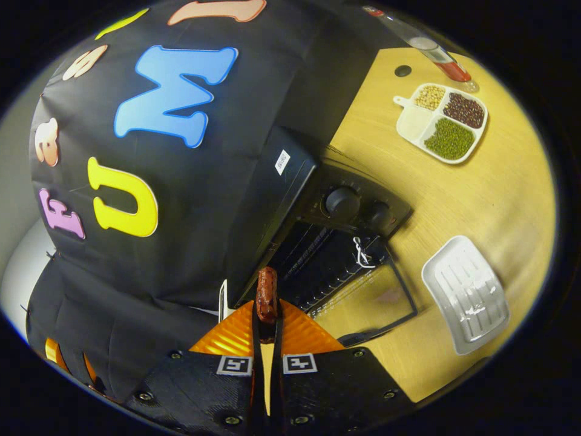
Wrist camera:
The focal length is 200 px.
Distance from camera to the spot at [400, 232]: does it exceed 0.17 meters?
Yes
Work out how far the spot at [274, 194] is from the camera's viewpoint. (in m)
~0.247 meters
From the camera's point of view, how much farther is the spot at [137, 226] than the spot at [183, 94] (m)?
~0.187 meters
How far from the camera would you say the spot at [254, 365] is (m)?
~0.059 meters
